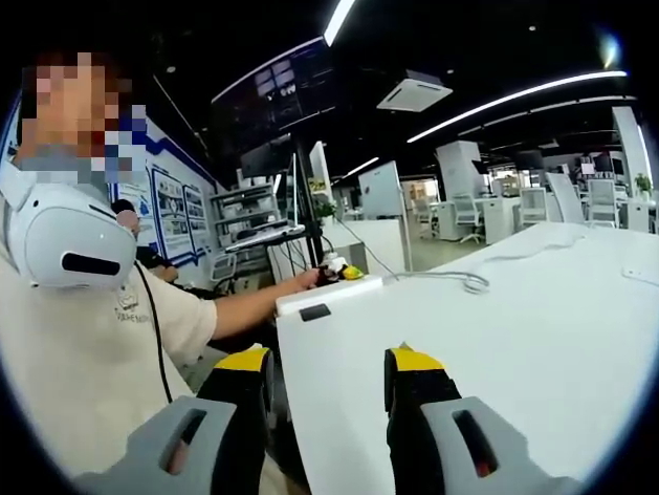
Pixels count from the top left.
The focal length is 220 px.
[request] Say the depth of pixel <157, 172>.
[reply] 73.7 in
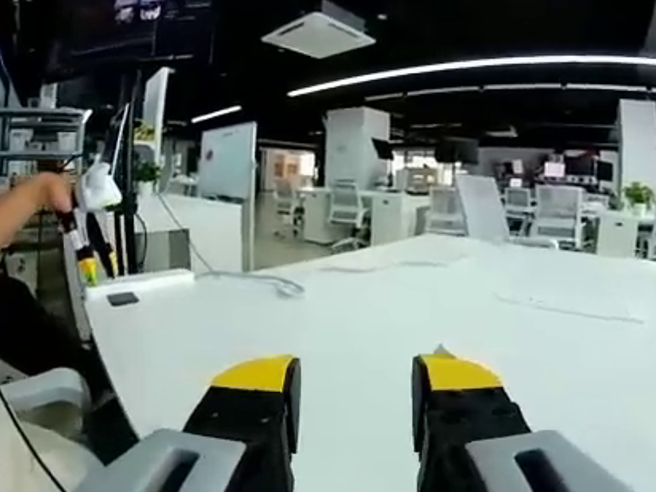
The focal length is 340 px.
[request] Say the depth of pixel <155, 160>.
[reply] 118.9 in
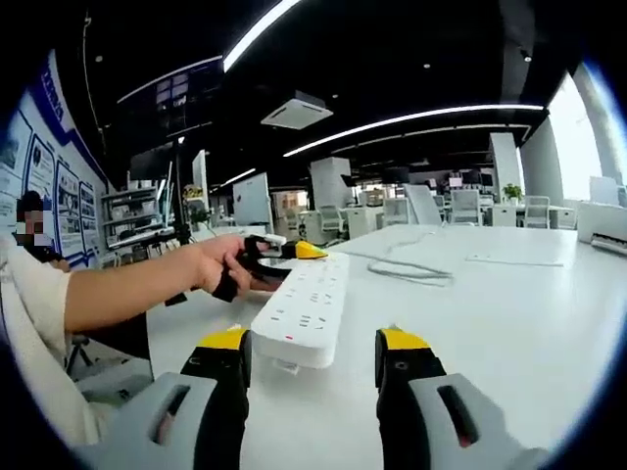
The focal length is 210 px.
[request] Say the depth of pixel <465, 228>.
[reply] 31.2 in
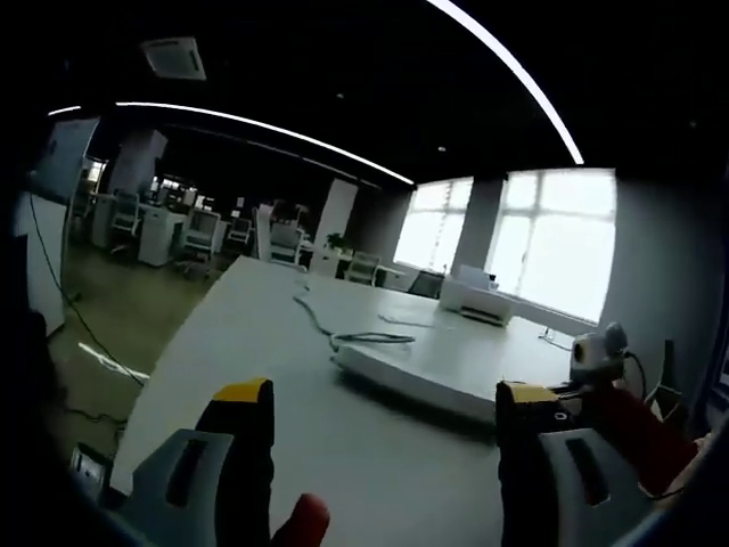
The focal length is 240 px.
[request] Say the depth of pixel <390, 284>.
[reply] 157.6 in
